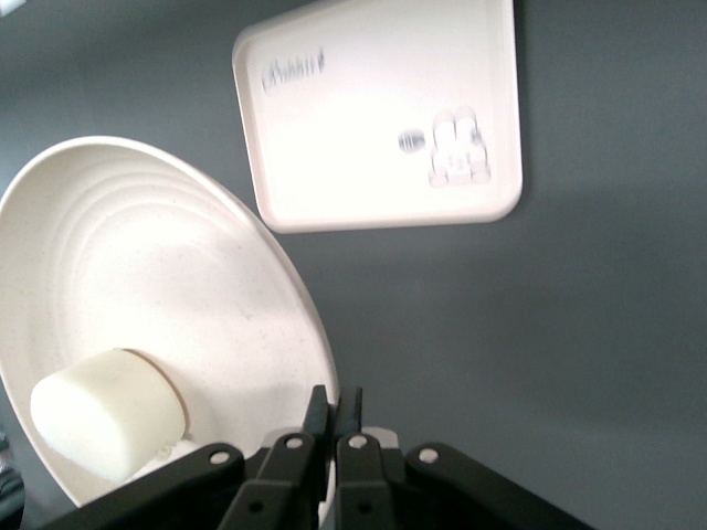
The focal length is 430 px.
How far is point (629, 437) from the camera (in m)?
0.396
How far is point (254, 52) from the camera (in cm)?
46.8
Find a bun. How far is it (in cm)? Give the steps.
Pixel: (108, 411)
Edges: (73, 364), (144, 464)
Size in the image = sqrt((144 - 73)**2 + (464 - 364)**2) = 123 px
Actual size ~ 5.3 cm
Distance = focal length * actual size / size in the image = 430 * 5.3 / 123 = 18.5 cm
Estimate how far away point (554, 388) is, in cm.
41.7
